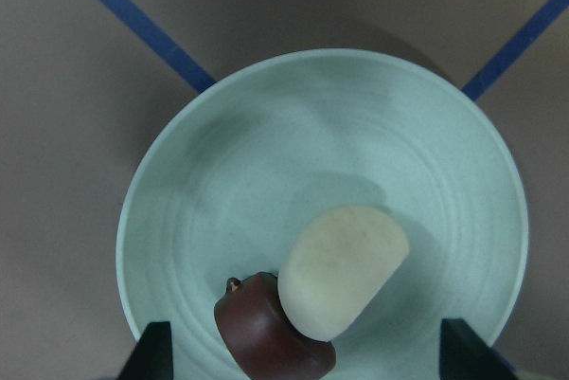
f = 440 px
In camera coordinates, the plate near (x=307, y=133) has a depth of 217 millimetres.
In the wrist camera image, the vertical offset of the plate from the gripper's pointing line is 71 millimetres up.
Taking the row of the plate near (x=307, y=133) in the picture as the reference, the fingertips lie below it.
